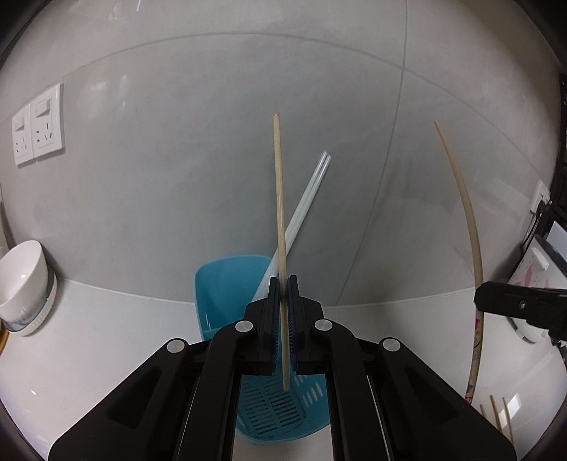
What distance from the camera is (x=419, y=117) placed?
0.176 metres

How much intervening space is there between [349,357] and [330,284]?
0.244 metres

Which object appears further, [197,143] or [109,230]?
[109,230]

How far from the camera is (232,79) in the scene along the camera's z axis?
15.3 cm

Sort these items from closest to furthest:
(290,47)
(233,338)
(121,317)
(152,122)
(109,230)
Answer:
(233,338), (290,47), (152,122), (109,230), (121,317)

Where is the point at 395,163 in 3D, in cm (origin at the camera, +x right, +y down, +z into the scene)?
(12.5, -7.6, 20.6)

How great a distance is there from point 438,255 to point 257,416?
347 mm

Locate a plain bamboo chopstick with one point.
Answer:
[279,198]

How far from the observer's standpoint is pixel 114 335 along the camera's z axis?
0.220 metres

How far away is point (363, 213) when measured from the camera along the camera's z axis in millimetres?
238

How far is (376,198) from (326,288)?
0.146 m

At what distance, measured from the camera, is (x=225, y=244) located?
246 millimetres

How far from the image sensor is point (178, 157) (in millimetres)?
186

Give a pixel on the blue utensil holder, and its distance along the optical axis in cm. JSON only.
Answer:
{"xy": [226, 279], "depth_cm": 20.9}

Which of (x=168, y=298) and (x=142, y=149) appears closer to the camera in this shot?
(x=142, y=149)

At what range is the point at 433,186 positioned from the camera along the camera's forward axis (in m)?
0.223

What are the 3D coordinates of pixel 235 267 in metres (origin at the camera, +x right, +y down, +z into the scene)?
(-0.044, 0.033, 0.207)

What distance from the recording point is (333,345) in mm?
66

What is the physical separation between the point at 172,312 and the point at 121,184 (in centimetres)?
19.5
